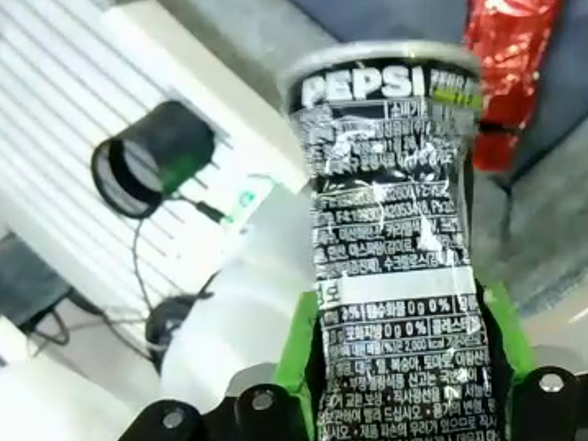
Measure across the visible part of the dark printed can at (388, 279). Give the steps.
Actual size ≈ 3.3 cm
Opposite edges: (318, 283), (472, 275)
Size in pixels = √((472 − 318)² + (283 − 275)²) = 154 px
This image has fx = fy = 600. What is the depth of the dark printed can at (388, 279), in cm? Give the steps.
Depth = focal length × actual size ÷ size in pixels = 600 × 3.3 ÷ 154 = 12.9 cm
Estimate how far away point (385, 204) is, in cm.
13.0
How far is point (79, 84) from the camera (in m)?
0.473
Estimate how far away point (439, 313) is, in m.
0.124
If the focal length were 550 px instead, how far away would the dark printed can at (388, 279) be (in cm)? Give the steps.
Depth = focal length × actual size ÷ size in pixels = 550 × 3.3 ÷ 154 = 11.8 cm
